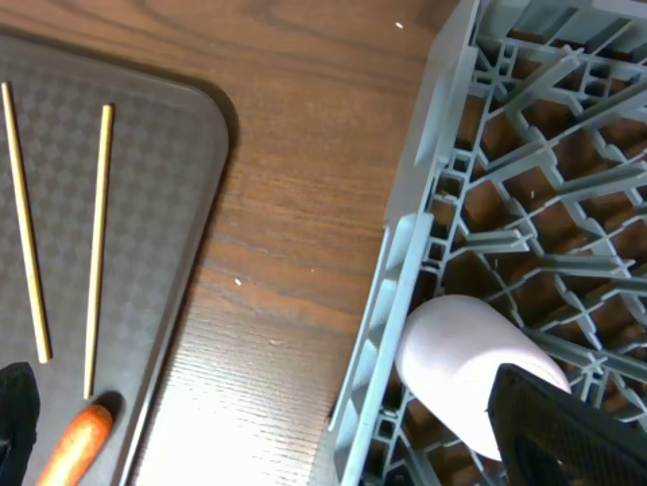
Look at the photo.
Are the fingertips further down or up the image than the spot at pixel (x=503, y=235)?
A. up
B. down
B
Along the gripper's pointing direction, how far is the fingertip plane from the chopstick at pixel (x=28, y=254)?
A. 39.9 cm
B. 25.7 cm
B
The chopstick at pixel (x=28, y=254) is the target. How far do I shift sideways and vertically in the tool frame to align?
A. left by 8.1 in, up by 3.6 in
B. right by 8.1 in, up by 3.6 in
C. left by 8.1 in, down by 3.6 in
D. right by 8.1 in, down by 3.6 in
C
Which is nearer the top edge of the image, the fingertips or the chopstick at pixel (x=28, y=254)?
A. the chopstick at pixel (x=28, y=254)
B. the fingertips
A
